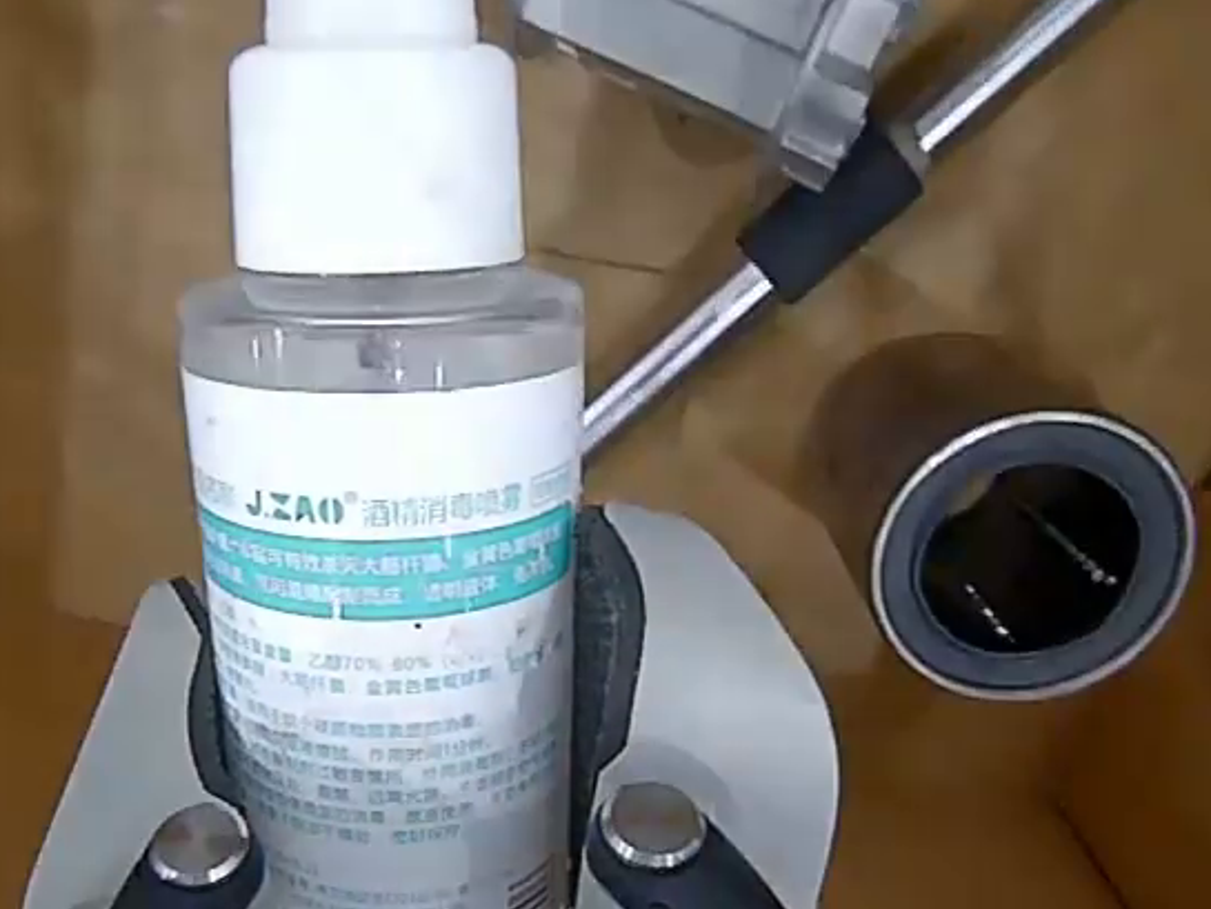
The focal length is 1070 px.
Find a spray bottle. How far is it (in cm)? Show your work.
Location: (383, 390)
Opposite edges: (187, 422), (578, 422)
Apparent size = 578 - 187 = 391 px
True size ≈ 3.6 cm
Distance = focal length × true size / apparent size = 1070 × 3.6 / 391 = 9.9 cm
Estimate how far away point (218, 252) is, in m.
0.238
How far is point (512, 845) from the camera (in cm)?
11.3
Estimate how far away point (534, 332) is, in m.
0.095
